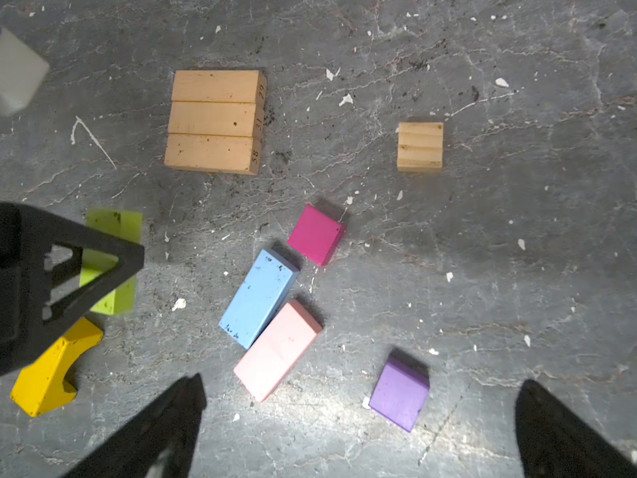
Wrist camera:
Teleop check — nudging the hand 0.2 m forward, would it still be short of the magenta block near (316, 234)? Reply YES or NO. NO
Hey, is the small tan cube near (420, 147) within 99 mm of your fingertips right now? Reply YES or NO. NO
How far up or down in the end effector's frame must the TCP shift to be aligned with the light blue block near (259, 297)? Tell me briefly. It's 6.5 cm down in the gripper's frame.
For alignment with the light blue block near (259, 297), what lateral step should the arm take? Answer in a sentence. The left/right gap between the gripper fingers and the light blue block near (259, 297) measures 6.8 cm to the left.
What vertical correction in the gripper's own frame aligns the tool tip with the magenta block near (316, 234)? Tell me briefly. The gripper should go 2.7 cm down.
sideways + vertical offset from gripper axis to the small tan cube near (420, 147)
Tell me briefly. Move 4.4 cm to the right and 2.5 cm up.
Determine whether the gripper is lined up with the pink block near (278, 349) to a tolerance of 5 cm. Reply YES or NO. NO
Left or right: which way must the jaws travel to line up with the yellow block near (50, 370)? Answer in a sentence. The lateral correction needed for the yellow block near (50, 370) is to the left.
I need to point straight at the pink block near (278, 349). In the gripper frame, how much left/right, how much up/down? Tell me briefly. Shift 5.3 cm to the left and 9.0 cm down.
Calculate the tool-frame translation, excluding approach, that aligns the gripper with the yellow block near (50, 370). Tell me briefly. It's 22.4 cm to the left and 11.7 cm down.
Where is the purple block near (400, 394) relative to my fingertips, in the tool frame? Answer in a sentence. It's 2.7 cm to the right, 9.8 cm down and 6.8 cm forward.
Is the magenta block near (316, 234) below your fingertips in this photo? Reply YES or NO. NO.
